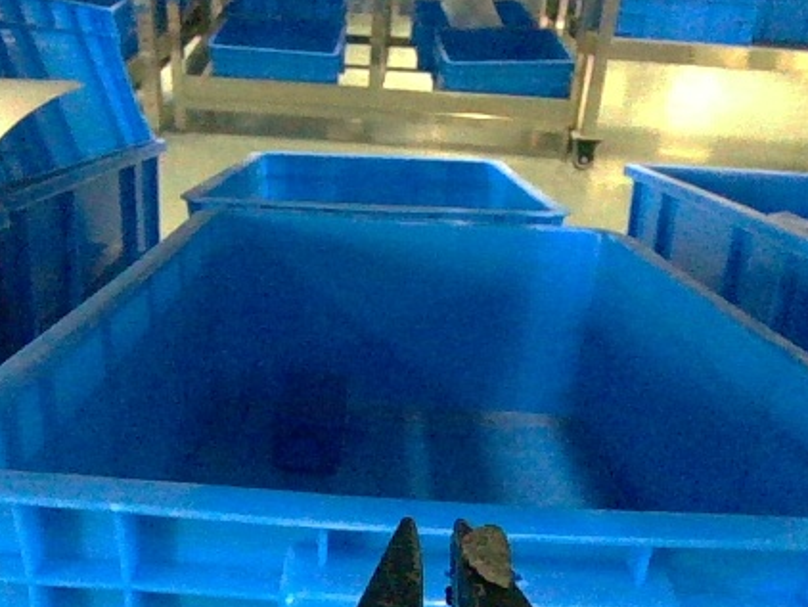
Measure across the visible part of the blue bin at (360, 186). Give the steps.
Actual size ≈ 32.3 cm
Opposite edges: (206, 182), (537, 191)
Size in pixels = √((537 - 206)² + (191 - 182)²) = 331 px
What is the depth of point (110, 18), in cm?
87.5
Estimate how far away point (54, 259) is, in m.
0.695
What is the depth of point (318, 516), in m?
0.191
